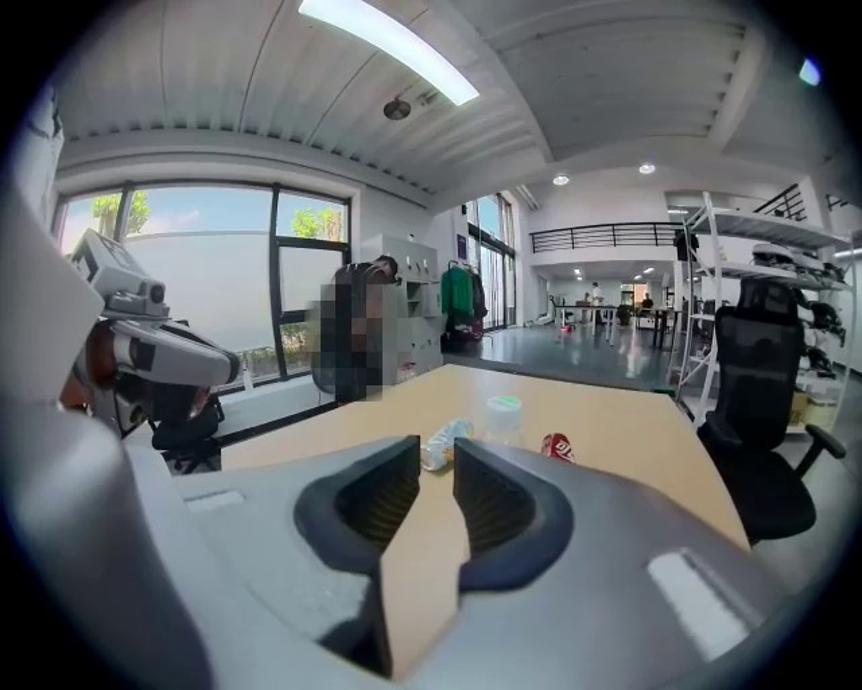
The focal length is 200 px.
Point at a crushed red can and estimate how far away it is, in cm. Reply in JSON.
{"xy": [555, 446], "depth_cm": 33.9}
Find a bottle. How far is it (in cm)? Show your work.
Pixel: (504, 409)
Endpoints: (485, 421), (520, 421)
Span in the image = 520 - 485 = 35 px
Physical span ~ 3.1 cm
Depth = focal length * physical span / span in the image = 200 * 3.1 / 35 = 17.7 cm
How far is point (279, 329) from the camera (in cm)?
194.7
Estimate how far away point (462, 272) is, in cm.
313.8
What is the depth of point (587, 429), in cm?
45.4
